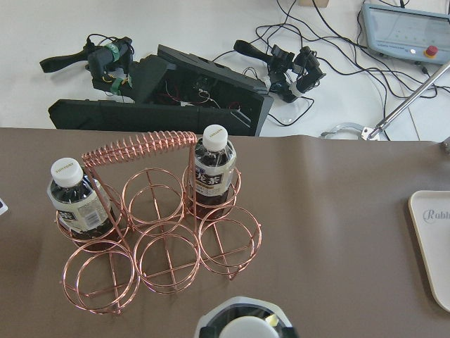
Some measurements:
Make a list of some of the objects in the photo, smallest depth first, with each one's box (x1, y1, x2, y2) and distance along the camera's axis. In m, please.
- bottle with white cap: [47, 158, 113, 240], 0.394 m
- bottle with white cap: [195, 125, 236, 218], 0.416 m
- copper wire bottle rack: [56, 132, 262, 314], 0.553 m
- white rectangular tray: [409, 191, 450, 312], 0.629 m

